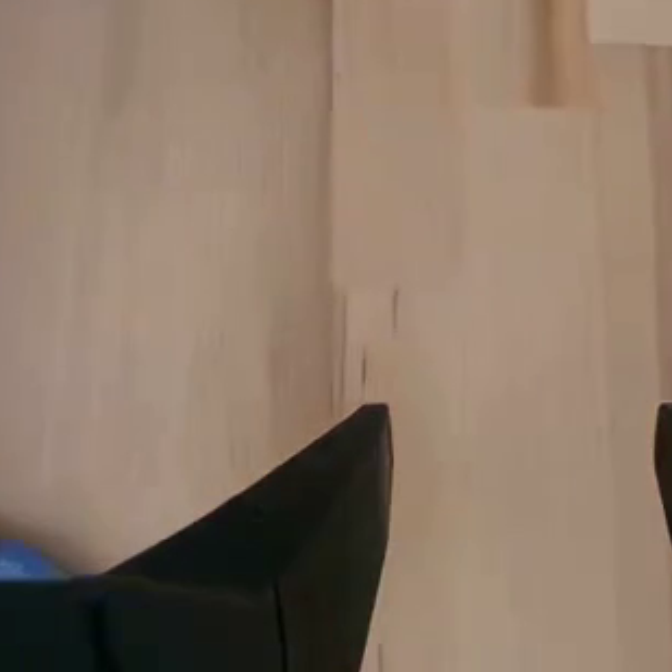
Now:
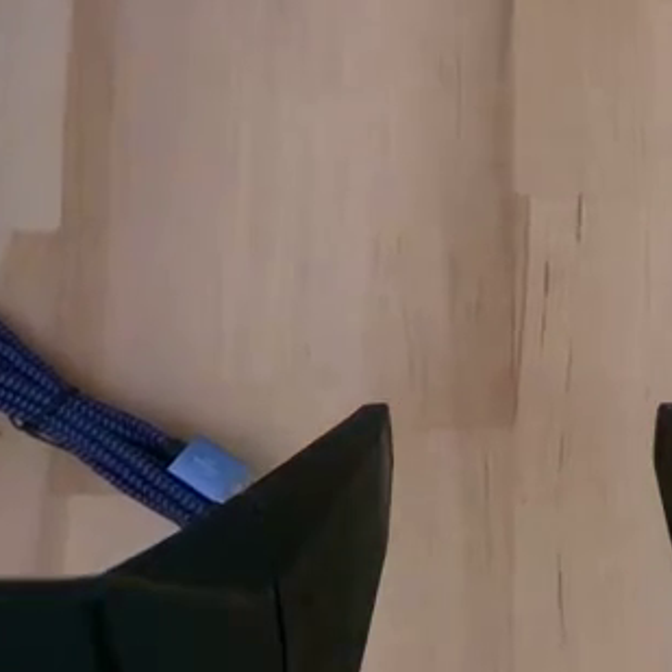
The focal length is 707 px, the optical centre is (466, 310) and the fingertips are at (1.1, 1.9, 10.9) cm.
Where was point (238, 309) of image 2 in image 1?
[56, 411]
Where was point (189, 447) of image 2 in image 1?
out of view
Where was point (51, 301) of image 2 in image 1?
out of view
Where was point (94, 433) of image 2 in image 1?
out of view
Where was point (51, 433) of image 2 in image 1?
out of view
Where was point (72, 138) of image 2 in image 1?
out of view
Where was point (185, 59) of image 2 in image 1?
[11, 163]
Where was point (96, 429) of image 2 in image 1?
out of view
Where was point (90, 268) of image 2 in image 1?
out of view
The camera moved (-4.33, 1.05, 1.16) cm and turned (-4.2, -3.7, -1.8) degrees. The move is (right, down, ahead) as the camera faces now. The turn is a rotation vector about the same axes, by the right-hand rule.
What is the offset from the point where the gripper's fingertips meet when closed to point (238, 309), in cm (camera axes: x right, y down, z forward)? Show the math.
Same point in image 1: (56, 411)
Lens distortion: small
Without the rotation = (56, 411) rotated by (4.2, 3.7, 1.8) degrees = (115, 344)
Disparity in x = 115 - 238 = -123 px
Pixels from centre = 115 - 466 = -351 px
Depth = (focal length * move right - pixels from centre * move ahead) / disparity = (707 * (-4.33) - (-351) * 1.16) / (-123) = (-3061.31 - (-407.16)) / (-123) = -2654.15 / (-123) = 21.6 cm
Right of the camera = (x - centre x) * depth / focal length = (238 - 466) * 21.6 / 707 = -7.0 cm
Down from the camera = (y - centre y) * depth / focal length = (309 - 310) * 21.6 / 707 = 0.0 cm
Offset = (right, down, depth) - fingertips = (-7.0, 0.0, 21.6) - (1.1, 1.9, 10.9) = (-8.1, -1.9, 10.7) cm
Between the fingers? no
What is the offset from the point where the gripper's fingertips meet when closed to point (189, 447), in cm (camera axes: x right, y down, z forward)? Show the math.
Same point in image 1: out of view, so can't triangulate
Depth by eye: about 19.6 cm
Right of the camera = (x - centre x) * depth / focal length = (189 - 466) * 19.6 / 707 = -7.7 cm
Down from the camera = (y - centre y) * depth / focal length = (447 - 310) * 19.6 / 707 = 3.8 cm
Offset = (right, down, depth) - fingertips = (-7.7, 3.8, 19.6) - (1.1, 1.9, 10.9) = (-8.8, 1.9, 8.7) cm
Between the fingers? no
